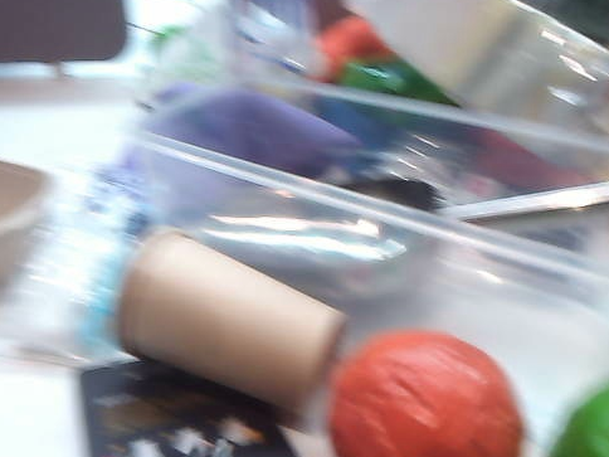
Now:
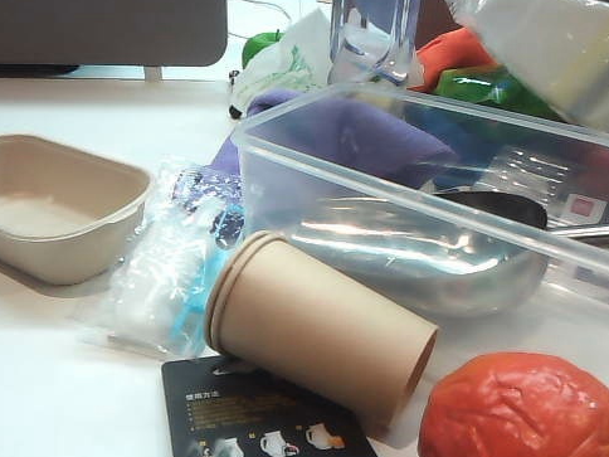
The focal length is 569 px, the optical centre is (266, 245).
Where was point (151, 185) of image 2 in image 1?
[54, 187]
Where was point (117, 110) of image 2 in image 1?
[18, 107]
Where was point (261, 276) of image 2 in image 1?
[168, 275]
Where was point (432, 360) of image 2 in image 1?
[340, 346]
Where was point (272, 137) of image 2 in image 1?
[172, 133]
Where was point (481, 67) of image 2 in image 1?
[377, 54]
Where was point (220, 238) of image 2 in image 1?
[132, 238]
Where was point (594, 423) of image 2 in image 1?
[483, 398]
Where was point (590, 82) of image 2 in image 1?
[477, 67]
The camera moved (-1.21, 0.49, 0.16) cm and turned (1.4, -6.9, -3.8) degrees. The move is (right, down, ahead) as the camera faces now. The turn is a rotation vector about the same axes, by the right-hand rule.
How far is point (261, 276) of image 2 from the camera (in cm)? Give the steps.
In image 1: (168, 275)
Lens distortion: small
With the camera's turn undone = (168, 275) rotated by (-1.4, 6.9, 3.8) degrees = (235, 284)
Disparity in x = 235 − 261 = -26 px
Pixels from centre = 235 − 266 = -31 px
Depth = (focal length × move right − pixels from centre × move ahead) ÷ disparity = (569 × (-1.21) − (-31) × 0.16) ÷ (-26) = (-688.49 − (-4.96)) ÷ (-26) = -683.53 ÷ (-26) = 26.3 cm
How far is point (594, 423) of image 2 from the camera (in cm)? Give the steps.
In image 1: (483, 398)
Lens distortion: small
With the camera's turn undone = (483, 398) rotated by (-1.4, 6.9, 3.8) degrees = (556, 439)
Disparity in x = 556 − 594 = -38 px
Pixels from centre = 556 − 266 = 290 px
Depth = (focal length × move right − pixels from centre × move ahead) ÷ disparity = (569 × (-1.21) − 290 × 0.16) ÷ (-38) = (-688.49 − 46.4) ÷ (-38) = -734.89 ÷ (-38) = 19.3 cm
